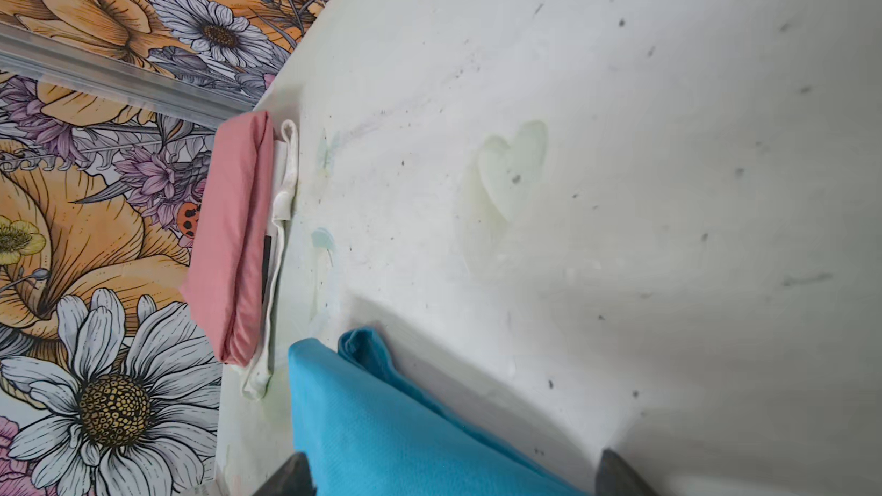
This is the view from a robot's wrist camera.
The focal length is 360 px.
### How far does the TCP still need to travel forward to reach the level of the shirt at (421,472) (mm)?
17

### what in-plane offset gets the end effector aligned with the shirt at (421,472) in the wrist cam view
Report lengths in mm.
left by 12, down by 26

